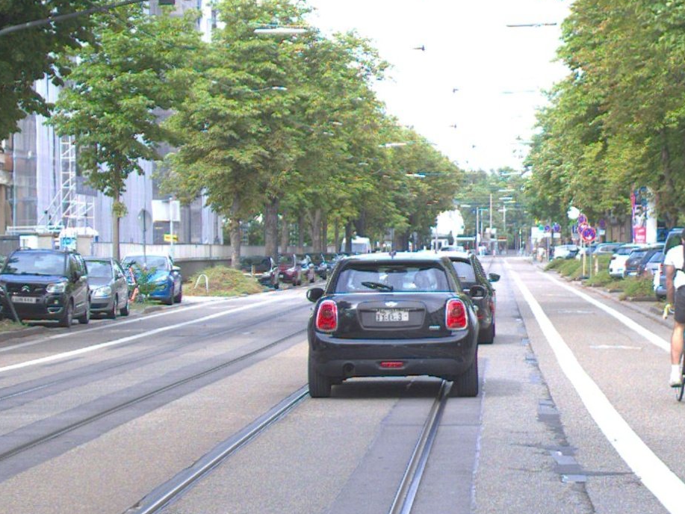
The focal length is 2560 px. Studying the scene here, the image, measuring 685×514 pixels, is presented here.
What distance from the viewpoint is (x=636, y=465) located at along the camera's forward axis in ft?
58.7

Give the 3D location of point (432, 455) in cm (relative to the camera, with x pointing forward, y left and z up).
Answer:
(1865, -66, -144)

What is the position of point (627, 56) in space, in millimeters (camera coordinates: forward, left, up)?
(71191, -7924, 5555)

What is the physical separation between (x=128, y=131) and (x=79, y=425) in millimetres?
44748

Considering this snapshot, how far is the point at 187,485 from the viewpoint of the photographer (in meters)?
16.4

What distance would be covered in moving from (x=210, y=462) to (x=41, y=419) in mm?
4996

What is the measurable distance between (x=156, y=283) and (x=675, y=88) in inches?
611

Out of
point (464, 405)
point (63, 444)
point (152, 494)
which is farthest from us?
point (464, 405)

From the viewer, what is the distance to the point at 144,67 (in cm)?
6654

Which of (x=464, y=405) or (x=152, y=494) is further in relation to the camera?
(x=464, y=405)

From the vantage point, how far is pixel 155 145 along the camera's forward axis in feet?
215

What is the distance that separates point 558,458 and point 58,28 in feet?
105

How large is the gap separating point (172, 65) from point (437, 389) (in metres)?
40.4

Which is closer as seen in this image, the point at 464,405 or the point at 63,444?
the point at 63,444

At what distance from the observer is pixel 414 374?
24464mm

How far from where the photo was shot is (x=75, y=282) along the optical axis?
53565mm

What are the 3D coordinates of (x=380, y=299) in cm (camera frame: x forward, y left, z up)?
(2452, -37, -41)

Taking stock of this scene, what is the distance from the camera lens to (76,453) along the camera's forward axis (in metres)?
19.1

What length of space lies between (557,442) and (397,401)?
16.6 ft

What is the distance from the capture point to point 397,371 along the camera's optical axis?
80.3ft

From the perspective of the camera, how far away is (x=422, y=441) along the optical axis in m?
19.8

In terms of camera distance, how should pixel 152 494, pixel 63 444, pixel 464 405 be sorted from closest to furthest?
pixel 152 494
pixel 63 444
pixel 464 405
